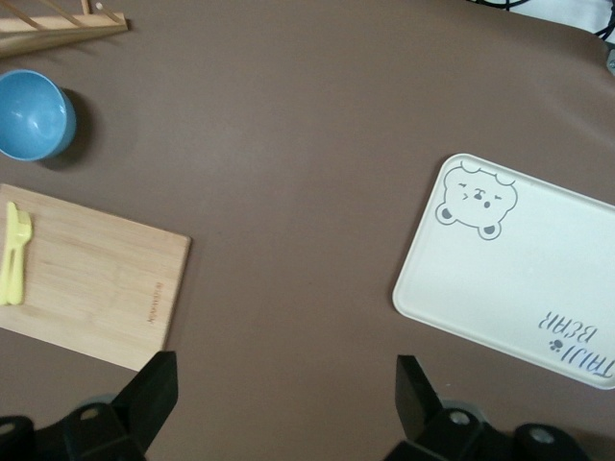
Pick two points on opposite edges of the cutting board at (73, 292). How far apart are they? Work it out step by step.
True size ≈ 23.5 cm
Edge pixels: (59, 344), (97, 212)
Apparent size = √((97 - 59)² + (344 - 212)²) = 137 px
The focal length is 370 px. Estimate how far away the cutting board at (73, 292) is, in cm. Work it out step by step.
Distance = focal length · true size / apparent size = 370 · 23.5 / 137 = 63.5 cm
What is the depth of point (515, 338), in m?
0.580
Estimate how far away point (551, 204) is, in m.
0.568
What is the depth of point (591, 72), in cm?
55.5
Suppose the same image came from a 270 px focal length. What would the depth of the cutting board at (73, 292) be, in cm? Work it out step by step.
Distance = focal length · true size / apparent size = 270 · 23.5 / 137 = 46.3 cm
